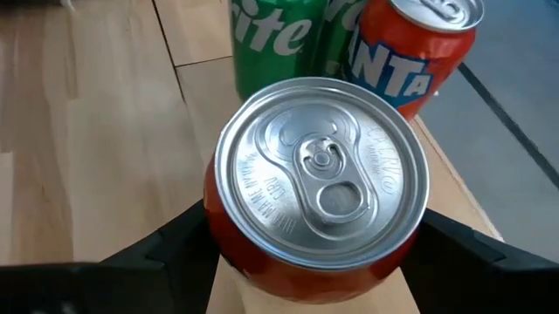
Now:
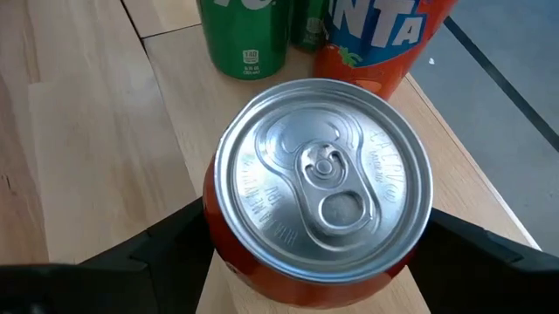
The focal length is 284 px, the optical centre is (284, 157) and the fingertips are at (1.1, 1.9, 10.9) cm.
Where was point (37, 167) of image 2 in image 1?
[68, 177]
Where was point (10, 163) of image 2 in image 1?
[46, 173]
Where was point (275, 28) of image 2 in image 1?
[299, 70]
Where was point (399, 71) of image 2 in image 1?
[408, 115]
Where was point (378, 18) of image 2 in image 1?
[392, 74]
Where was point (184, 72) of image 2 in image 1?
[213, 100]
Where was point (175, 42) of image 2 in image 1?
[205, 71]
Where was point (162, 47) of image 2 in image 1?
[194, 75]
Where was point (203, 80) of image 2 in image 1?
[229, 108]
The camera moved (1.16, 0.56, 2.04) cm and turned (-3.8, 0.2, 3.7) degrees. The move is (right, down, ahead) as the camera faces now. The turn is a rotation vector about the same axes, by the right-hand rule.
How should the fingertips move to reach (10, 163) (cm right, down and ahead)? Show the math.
Same point in image 1: (46, 173)
Lens distortion: small
Without the rotation = (46, 173) rotated by (3.8, -0.2, -3.7) degrees = (46, 170)
Parallax in x = 46 − 10 = 36 px
Pixels from centre = 46 − 284 = -238 px
Depth = (focal length × move right − pixels from centre × move ahead) / parallax = (284 × 1.16 − (-238) × 2.04) / 36 = (329.44 − (-485.52)) / 36 = 814.96 / 36 = 22.6 cm
Right of the camera ≈ -22.1 cm
Down from the camera ≈ 0.5 cm
From the fingertips = (right, down, depth) − fingertips = (-22.1, 0.5, 22.6) − (1.1, 1.9, 10.9) = (-23.2, -1.4, 11.7) cm
Would the fingertips close on that exact spot? no
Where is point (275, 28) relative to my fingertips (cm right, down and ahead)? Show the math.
Same point in image 1: (299, 70)
Lens distortion: small
Without the rotation = (299, 70) rotated by (3.8, -0.2, -3.7) degrees = (292, 48)
Parallax in y = 48 − 28 = 20 px
Pixels from centre = 48 − 157 = -109 px
Depth = (focal length × move down − pixels from centre × move ahead) / parallax = (284 × 0.56 − (-109) × 2.04) / 20 = (159.04 − (-222.36)) / 20 = 381.4 / 20 = 19.1 cm
Right of the camera = (x − centre x) × depth / focal length = (275 − 284) × 19.1 / 284 = -0.6 cm
Down from the camera = (y − centre y) × depth / focal length = (28 − 157) × 19.1 / 284 = -8.7 cm
From the fingertips = (right, down, depth) − fingertips = (-0.6, -8.7, 19.1) − (1.1, 1.9, 10.9) = (-1.7, -10.6, 8.2) cm
Would the fingertips close on that exact spot? no
